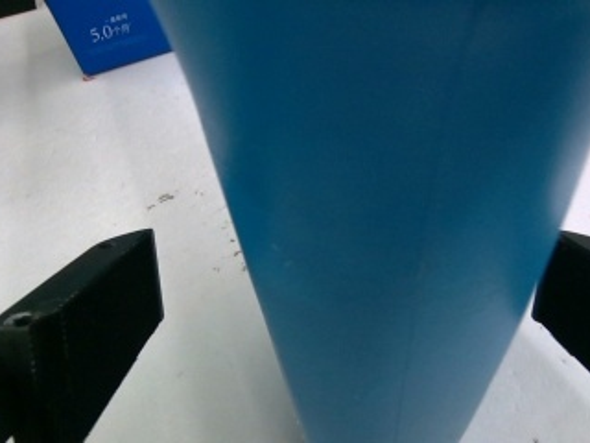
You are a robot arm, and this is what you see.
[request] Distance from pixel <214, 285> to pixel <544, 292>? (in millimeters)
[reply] Around 142 mm
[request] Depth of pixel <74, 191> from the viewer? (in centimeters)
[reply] Around 25.3 cm
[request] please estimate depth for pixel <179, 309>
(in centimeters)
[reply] Around 18.6 cm
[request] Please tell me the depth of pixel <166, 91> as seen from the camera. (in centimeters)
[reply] Around 32.3 cm
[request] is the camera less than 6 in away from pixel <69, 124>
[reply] No
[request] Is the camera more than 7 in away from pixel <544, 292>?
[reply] No
